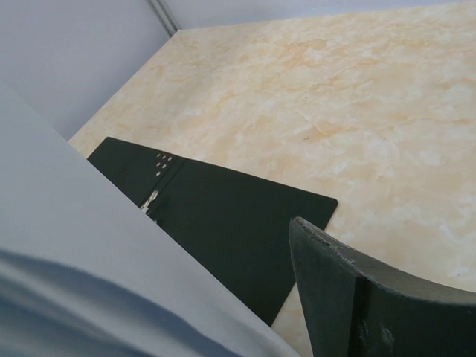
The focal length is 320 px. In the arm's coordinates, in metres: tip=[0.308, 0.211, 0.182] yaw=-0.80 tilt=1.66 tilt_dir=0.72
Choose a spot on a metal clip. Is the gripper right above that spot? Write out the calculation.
Metal clip: at (155, 193)
Spot straight below the gripper: (302, 342)
Error right in the image ≈ -0.165 m
Error up in the image ≈ 0.224 m
Image right, in the arm's axes = (cos(yaw), sin(yaw)) = (cos(-0.80), sin(-0.80)) = (0.697, -0.717)
Image up, in the arm's axes = (-sin(yaw), cos(yaw)) = (0.717, 0.697)
Move = error right × image right + error up × image up = -0.165 × (0.697, -0.717) + 0.224 × (0.717, 0.697) = (0.046, 0.274) m
Target = tip + move = (0.308, 0.211) + (0.046, 0.274) = (0.354, 0.485) m
Length of the move = √(0.046² + 0.274²) = 0.278 m
Lined up (within 0.02 m)? 0.278 ≥ 0.02, so no
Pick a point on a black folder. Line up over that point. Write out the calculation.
Black folder: at (224, 211)
Spot straight below the gripper: (302, 342)
Error right in the image ≈ -0.060 m
Error up in the image ≈ 0.154 m
Image right, in the arm's axes = (cos(yaw), sin(yaw)) = (cos(-0.80), sin(-0.80)) = (0.697, -0.717)
Image up, in the arm's axes = (-sin(yaw), cos(yaw)) = (0.717, 0.697)
Move = error right × image right + error up × image up = -0.060 × (0.697, -0.717) + 0.154 × (0.717, 0.697) = (0.069, 0.150) m
Target = tip + move = (0.308, 0.211) + (0.069, 0.150) = (0.377, 0.361) m
Length of the move = √(0.069² + 0.150²) = 0.165 m
Already lined up (within 0.02 m)? 0.165 ≥ 0.02, so no
